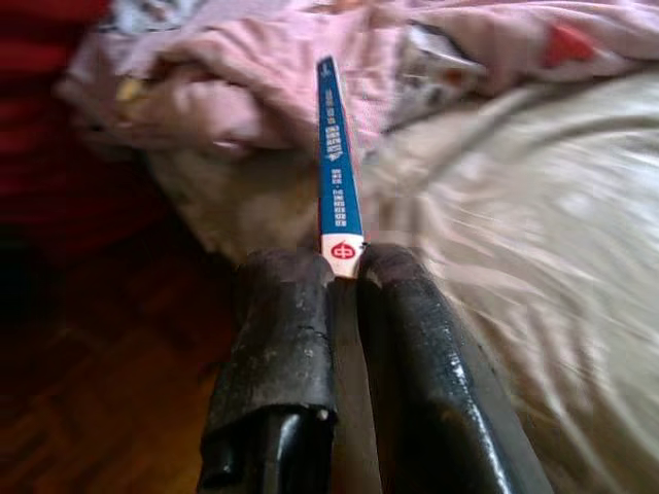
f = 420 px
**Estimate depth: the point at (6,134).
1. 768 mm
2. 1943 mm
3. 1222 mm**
1

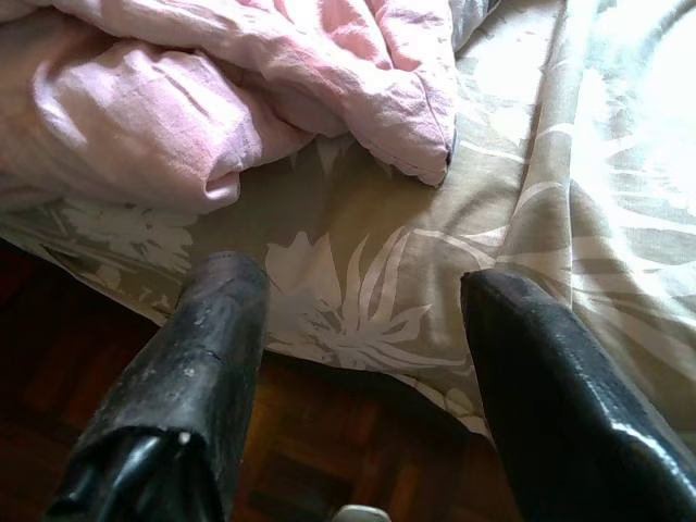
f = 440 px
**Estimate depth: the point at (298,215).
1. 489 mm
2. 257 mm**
2

